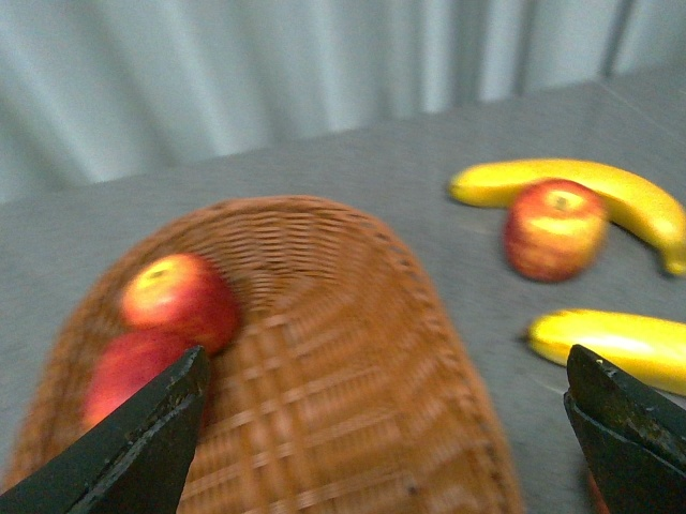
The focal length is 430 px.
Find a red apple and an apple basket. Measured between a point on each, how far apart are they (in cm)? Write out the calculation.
Red apple: pixel (179, 295), depth ≈ 27.3 cm
Apple basket: pixel (351, 406), depth ≈ 27.4 cm
Gap in the image plane ≈ 13.1 cm
Depth gap = 27.4 - 27.3 = 0.1 cm
Distance = sqrt(gap in the image plane^2 + depth gap^2) = sqrt(13.1^2 + 0.1^2) = 13.1 cm
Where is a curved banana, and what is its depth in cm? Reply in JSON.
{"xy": [641, 208], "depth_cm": 33.4}
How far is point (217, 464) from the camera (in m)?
0.260
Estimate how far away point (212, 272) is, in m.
0.300
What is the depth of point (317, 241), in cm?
32.9
